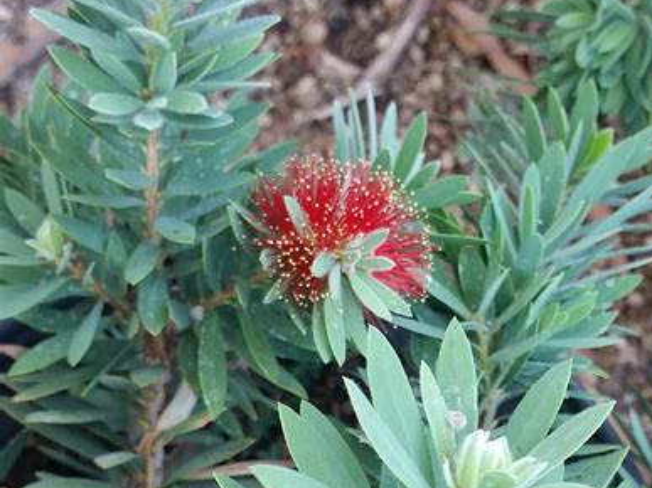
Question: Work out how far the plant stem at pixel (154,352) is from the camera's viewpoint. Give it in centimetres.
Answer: 65.7 cm.

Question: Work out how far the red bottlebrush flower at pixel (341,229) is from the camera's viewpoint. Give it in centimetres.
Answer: 56.3 cm.

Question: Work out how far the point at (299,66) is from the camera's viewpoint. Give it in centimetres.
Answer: 95.8 cm.

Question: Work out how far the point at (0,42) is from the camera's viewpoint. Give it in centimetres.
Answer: 91.8 cm.

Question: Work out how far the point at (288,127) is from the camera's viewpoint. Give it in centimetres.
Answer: 94.7 cm.

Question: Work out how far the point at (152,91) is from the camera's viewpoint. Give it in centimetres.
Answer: 56.8 cm.

